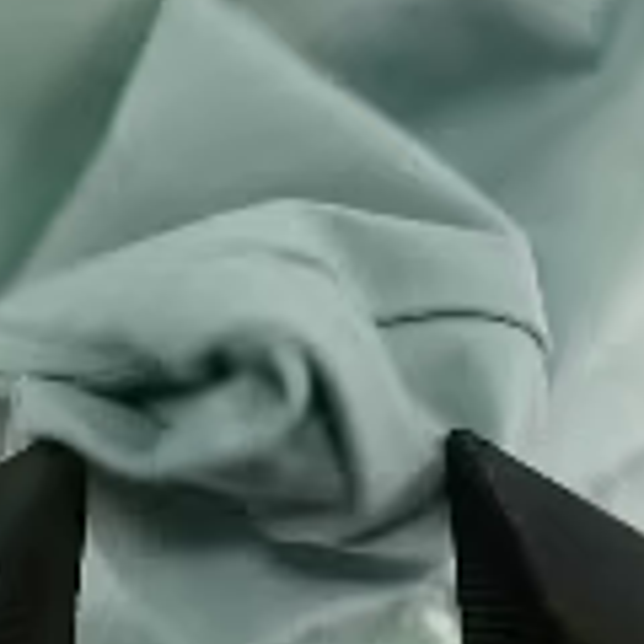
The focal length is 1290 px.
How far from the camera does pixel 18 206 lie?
0.217m

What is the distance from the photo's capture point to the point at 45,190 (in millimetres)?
219

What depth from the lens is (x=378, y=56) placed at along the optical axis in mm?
247

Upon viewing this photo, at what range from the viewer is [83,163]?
222 mm

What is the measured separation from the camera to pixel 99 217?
217 millimetres
